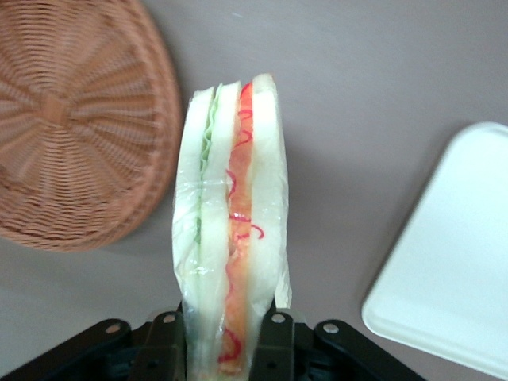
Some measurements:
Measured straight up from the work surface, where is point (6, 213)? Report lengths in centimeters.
3.9 centimeters

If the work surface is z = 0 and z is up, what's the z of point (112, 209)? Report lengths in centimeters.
2.8 centimeters

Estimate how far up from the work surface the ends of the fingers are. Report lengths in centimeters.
19.3 centimeters

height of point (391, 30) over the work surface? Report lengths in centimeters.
0.0 centimeters

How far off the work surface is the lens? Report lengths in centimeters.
33.2 centimeters

